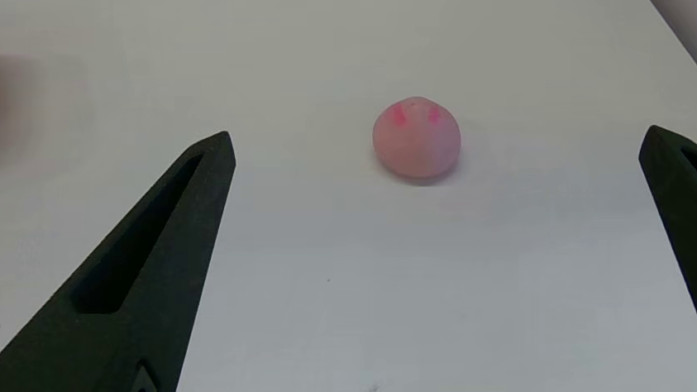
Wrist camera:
Work out how far the spot at (427,186) is from the camera's viewpoint.
a: 230 mm b: 404 mm
-> b: 404 mm
Which is further off, the spot at (251,161) or the spot at (640,26)?
a: the spot at (251,161) b: the spot at (640,26)
-> b: the spot at (640,26)
i need the depth for the spot at (504,164)
a: 115 mm b: 218 mm c: 61 mm d: 413 mm
-> d: 413 mm
Estimate the camera's range to the spot at (342,285).
a: 242 mm b: 349 mm
-> b: 349 mm
So how far away from us is the spot at (23,126) in this picture?
a: 501 mm b: 351 mm c: 716 mm
-> a: 501 mm
In the actual world, the spot at (640,26) is how far from the spot at (251,161)?
a: 433 mm b: 852 mm
-> a: 433 mm
